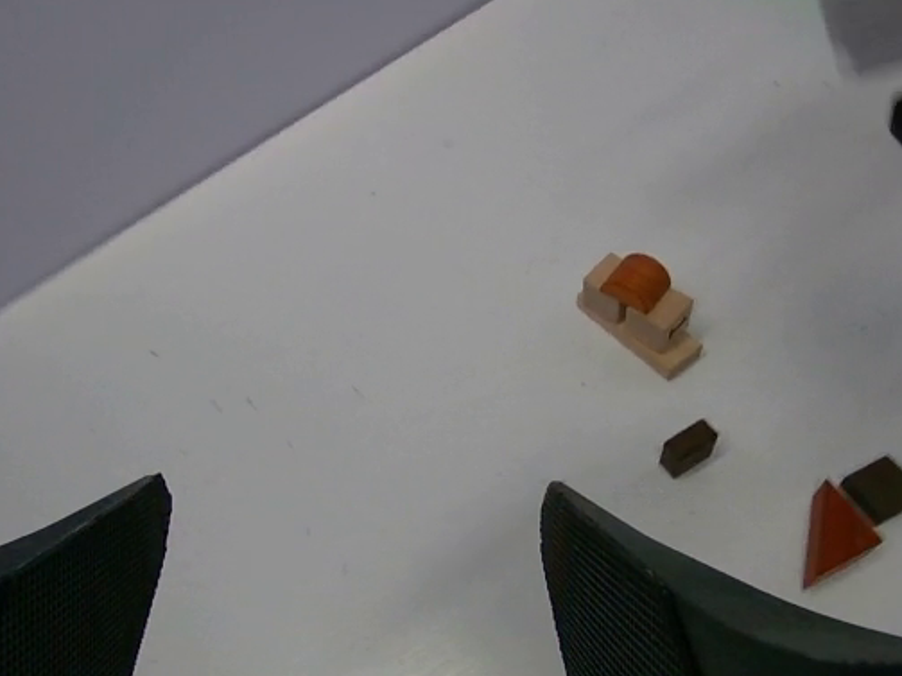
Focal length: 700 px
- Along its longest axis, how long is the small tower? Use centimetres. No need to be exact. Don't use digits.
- nine centimetres
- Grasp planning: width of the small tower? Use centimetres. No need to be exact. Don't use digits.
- five centimetres
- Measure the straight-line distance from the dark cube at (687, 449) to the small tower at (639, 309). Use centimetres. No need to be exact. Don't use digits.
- nine centimetres
